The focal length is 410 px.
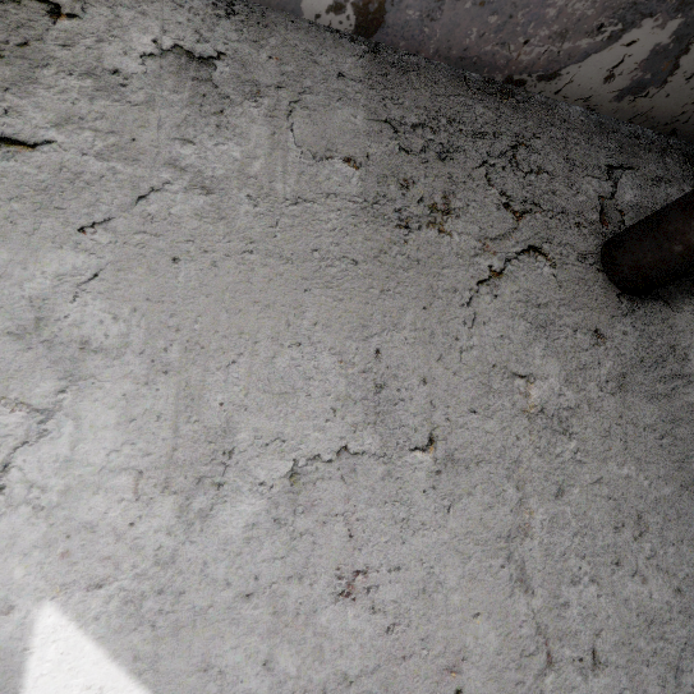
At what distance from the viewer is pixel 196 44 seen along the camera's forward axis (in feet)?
10.00

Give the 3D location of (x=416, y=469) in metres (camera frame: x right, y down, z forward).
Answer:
(0.44, 0.80, 2.63)

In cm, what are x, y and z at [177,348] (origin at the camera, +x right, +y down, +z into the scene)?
(-101, 1, 237)

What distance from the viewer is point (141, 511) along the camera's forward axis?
207cm

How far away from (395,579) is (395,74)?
3909mm

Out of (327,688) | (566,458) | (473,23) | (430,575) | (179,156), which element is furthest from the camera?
(473,23)

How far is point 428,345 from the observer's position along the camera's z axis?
2938 millimetres

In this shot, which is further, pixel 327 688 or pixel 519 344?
pixel 519 344

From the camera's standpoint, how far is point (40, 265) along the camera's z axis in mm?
2259

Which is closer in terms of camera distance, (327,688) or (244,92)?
(327,688)

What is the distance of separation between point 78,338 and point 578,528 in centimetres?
345

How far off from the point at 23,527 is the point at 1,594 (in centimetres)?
30

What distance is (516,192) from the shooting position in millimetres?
3682

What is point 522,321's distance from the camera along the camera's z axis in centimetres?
328

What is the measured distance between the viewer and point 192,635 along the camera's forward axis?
1.98m

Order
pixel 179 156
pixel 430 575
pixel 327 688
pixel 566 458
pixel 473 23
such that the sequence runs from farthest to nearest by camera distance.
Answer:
pixel 473 23
pixel 566 458
pixel 179 156
pixel 430 575
pixel 327 688

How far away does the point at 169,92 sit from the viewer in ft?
9.37

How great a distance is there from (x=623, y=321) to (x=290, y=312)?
114 inches

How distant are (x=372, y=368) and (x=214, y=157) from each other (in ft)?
5.94

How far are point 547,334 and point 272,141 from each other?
2.56 meters

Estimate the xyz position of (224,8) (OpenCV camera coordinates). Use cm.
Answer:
(-96, -262, 323)

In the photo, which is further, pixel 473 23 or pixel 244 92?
pixel 473 23

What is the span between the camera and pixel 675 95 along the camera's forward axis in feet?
13.9
